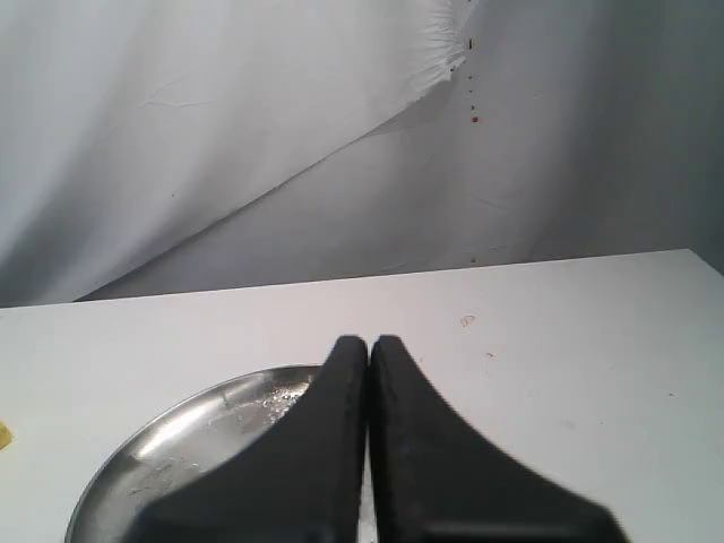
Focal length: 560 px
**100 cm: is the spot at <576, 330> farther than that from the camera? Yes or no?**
No

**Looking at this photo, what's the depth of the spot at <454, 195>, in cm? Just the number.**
95

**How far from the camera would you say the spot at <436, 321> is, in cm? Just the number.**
60

